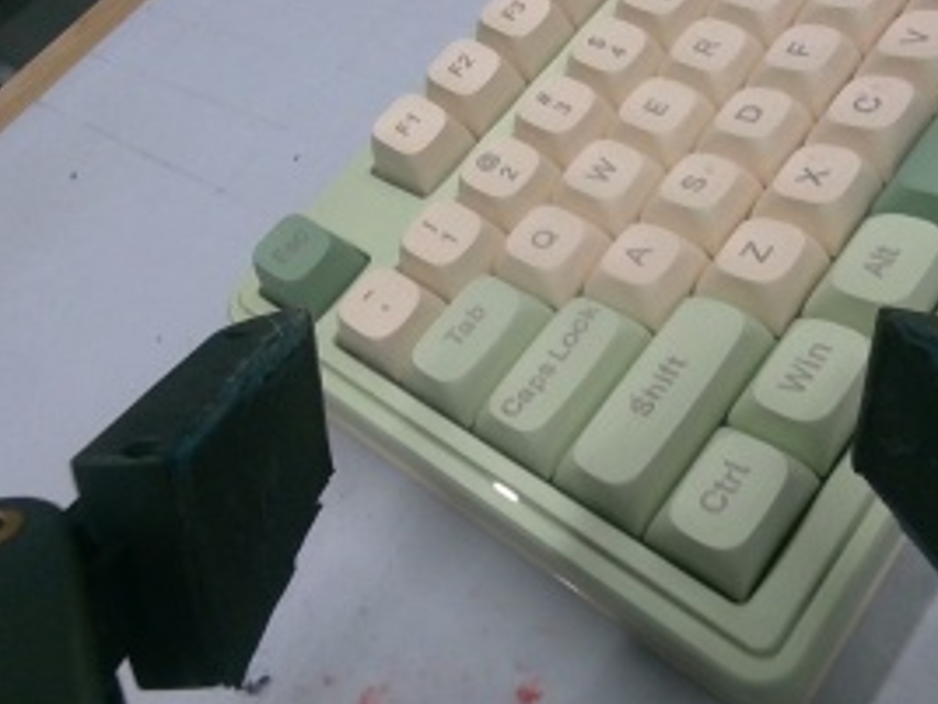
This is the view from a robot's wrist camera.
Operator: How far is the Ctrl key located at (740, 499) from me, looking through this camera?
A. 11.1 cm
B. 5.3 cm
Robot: A. 11.1 cm
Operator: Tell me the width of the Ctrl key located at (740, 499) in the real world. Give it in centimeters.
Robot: 1.7 cm
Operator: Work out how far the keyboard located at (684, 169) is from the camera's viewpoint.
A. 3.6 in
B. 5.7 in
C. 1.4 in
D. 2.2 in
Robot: B. 5.7 in
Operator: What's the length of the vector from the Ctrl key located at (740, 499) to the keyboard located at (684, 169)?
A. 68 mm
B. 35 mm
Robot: A. 68 mm
